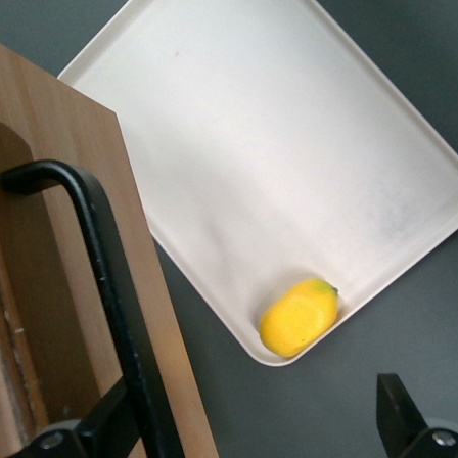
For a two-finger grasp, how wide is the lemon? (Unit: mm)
Approx. 48 mm

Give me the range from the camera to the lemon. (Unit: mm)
Approx. 345 mm

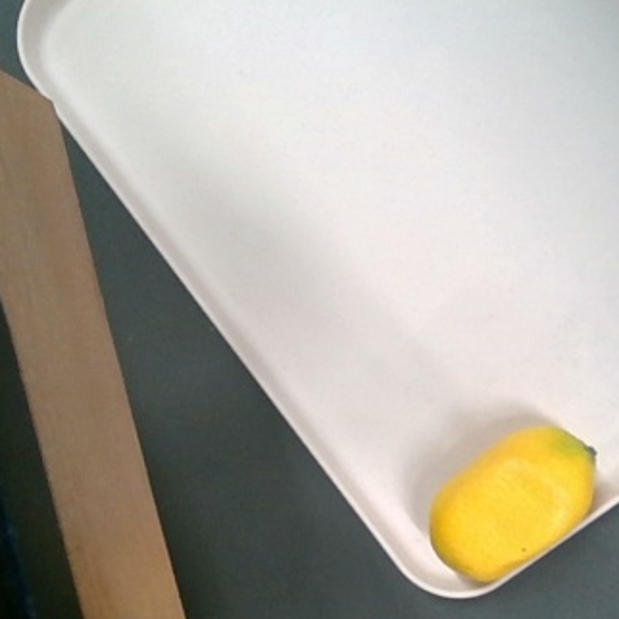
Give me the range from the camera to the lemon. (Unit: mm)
Approx. 320 mm

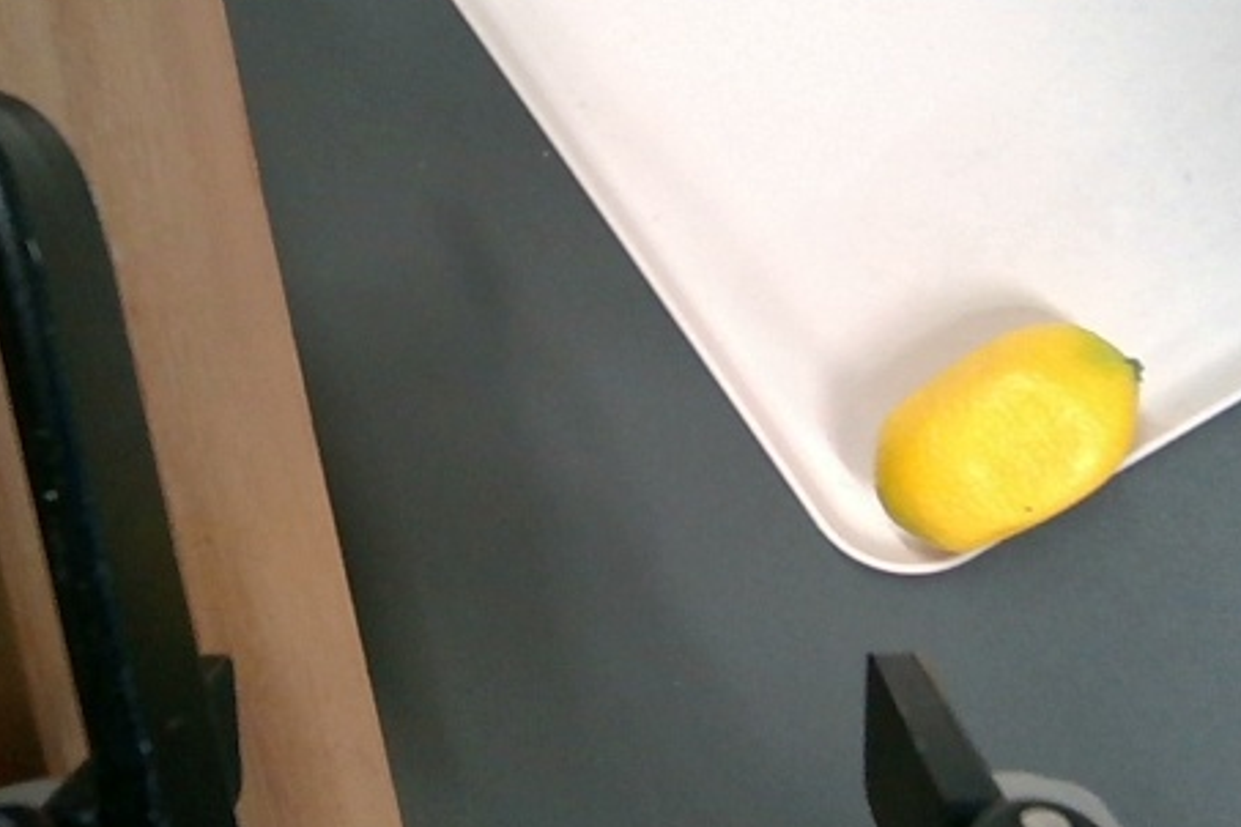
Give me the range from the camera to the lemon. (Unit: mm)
Approx. 302 mm

